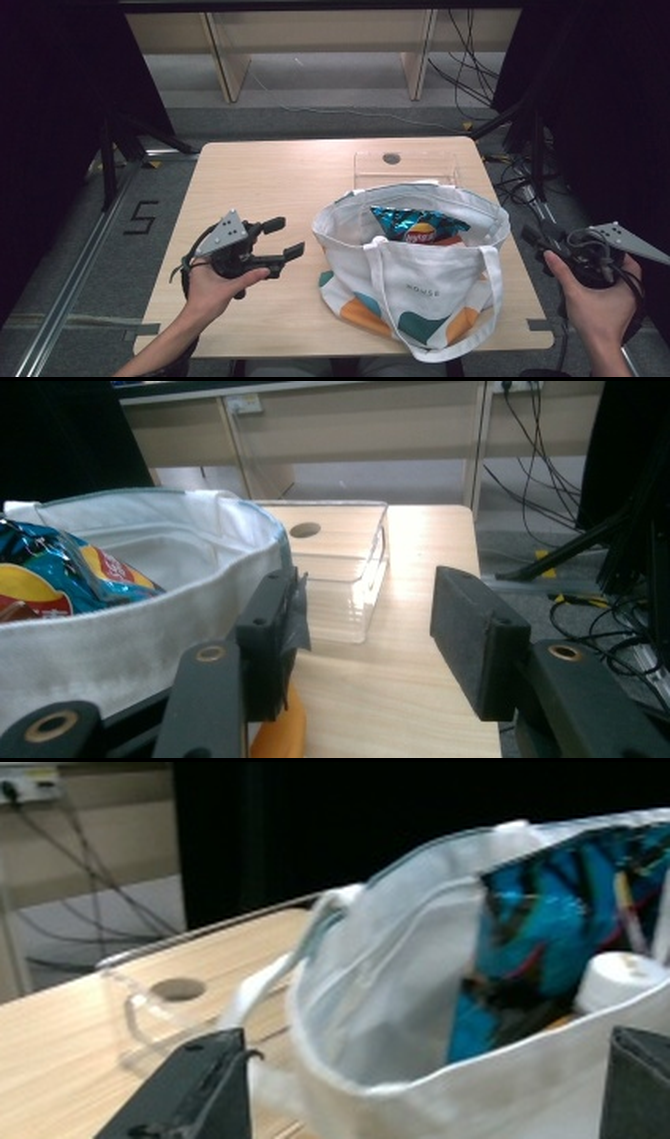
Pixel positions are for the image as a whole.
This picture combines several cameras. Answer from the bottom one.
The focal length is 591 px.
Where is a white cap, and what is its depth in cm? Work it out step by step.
Position in the image: (620, 980)
Edges: (578, 989), (652, 963)
Apparent size = sqrt((652 - 578)^2 + (989 - 963)^2) = 78 px
Real size ≈ 2.8 cm
Distance = focal length * real size / apparent size = 591 * 2.8 / 78 = 21.2 cm
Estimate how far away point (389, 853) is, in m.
1.384
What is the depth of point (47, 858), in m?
1.530
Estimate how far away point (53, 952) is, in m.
2.025
